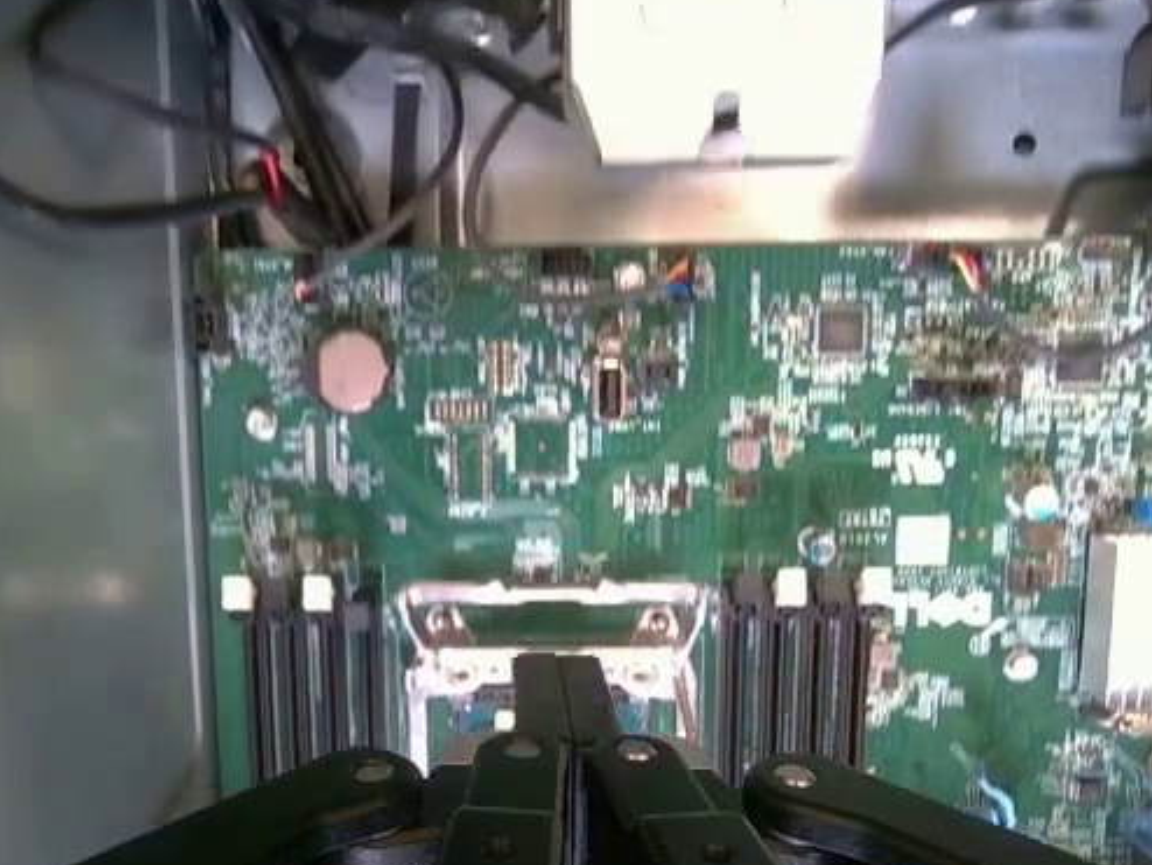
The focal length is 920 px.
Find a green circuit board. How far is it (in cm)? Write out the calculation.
Position in the image: (551, 448)
Opposite edges: (211, 566), (1087, 566)
Apparent span = 1087 − 211 = 876 px
Real span ≈ 22.4 cm
Distance = focal length × real span ÷ apparent span = 920 × 22.4 ÷ 876 = 23.5 cm
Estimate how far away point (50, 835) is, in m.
0.169
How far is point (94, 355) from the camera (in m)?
0.187
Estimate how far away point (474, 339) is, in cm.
23.1
